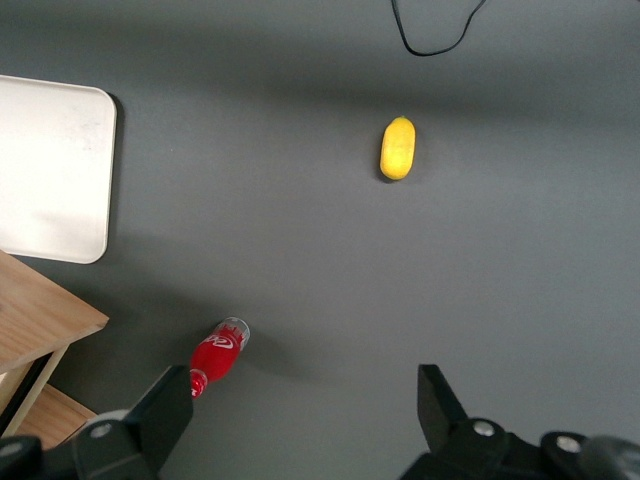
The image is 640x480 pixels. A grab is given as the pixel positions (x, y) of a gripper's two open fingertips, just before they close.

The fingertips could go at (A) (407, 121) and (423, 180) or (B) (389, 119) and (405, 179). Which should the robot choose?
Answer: B

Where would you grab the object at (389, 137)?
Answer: [[374, 147], [417, 151]]

